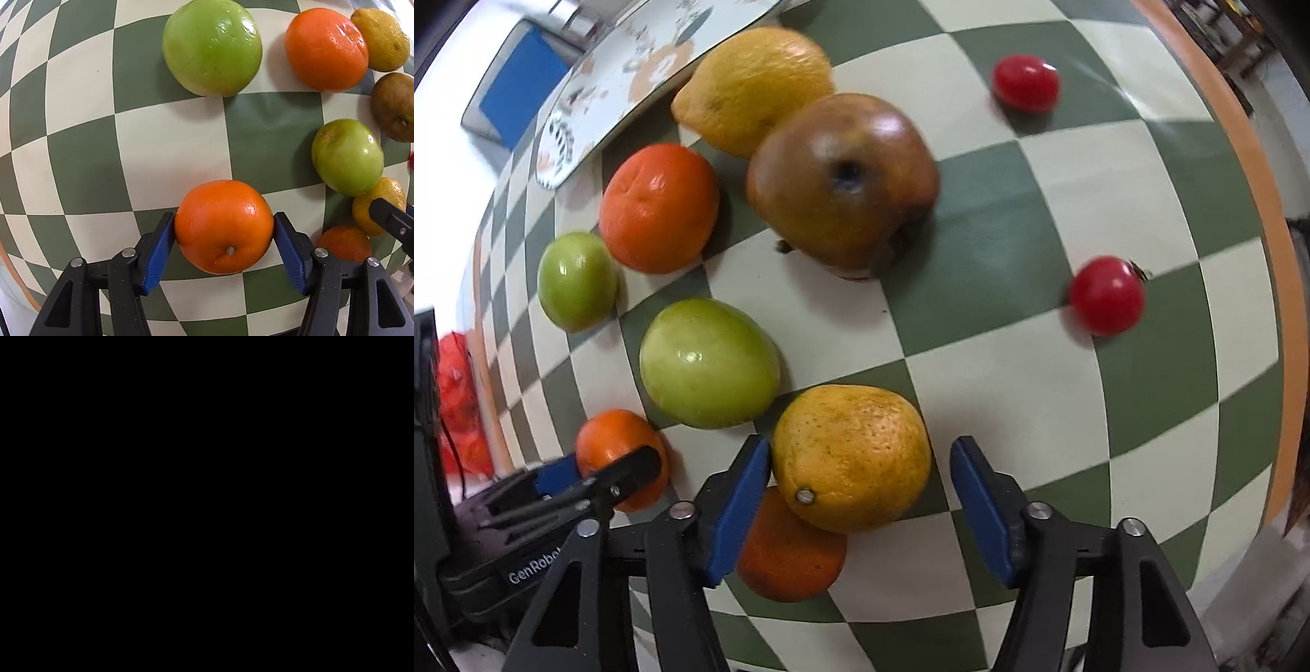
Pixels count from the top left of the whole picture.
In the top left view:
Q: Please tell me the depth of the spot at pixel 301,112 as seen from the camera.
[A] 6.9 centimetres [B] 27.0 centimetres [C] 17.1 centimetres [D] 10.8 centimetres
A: D
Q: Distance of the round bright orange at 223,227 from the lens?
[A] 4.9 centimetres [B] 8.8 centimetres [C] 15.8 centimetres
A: B
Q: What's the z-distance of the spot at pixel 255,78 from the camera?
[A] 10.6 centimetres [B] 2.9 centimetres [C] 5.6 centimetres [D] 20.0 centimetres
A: A
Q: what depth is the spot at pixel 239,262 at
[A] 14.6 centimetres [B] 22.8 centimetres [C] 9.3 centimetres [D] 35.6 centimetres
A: C
